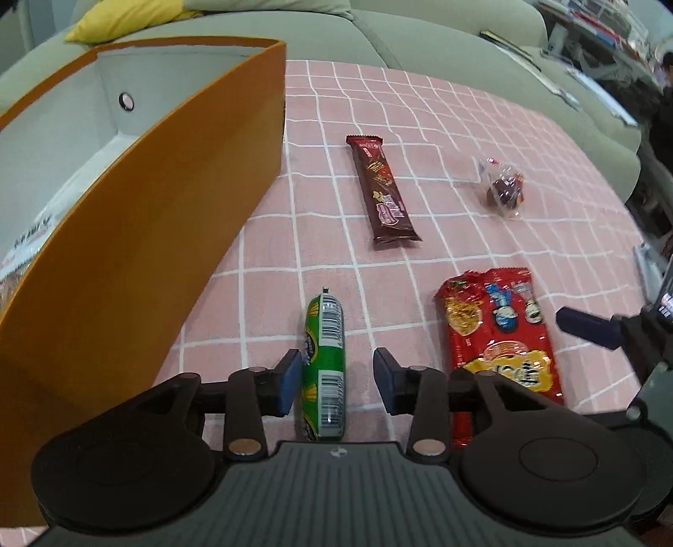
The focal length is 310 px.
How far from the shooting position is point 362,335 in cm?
18.9

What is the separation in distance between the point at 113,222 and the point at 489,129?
44.0 cm

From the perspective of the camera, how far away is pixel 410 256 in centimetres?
22.4

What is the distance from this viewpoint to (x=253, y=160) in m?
0.188

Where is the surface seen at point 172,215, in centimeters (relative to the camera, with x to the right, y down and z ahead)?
(-7.5, -3.0, 12.6)

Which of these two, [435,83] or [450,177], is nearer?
[450,177]

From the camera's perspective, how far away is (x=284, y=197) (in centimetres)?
23.6

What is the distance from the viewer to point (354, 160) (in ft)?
0.891

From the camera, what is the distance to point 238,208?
0.195 metres

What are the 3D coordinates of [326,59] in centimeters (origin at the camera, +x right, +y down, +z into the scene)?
(-1.8, -36.3, 42.0)

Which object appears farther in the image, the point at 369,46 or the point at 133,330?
the point at 369,46

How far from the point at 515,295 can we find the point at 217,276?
199 mm

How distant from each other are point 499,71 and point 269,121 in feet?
2.309

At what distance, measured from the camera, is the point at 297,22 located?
51.2 centimetres

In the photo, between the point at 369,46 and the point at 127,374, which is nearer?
the point at 127,374

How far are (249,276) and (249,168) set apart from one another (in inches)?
2.74

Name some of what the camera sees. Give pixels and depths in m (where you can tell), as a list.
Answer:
- orange box (139, 235): 0.108 m
- brown chocolate bar (382, 192): 0.236 m
- clear-wrapped candy (502, 187)
- white packet (30, 244)
- green sausage stick (324, 370): 0.143 m

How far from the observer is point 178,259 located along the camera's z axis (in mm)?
144
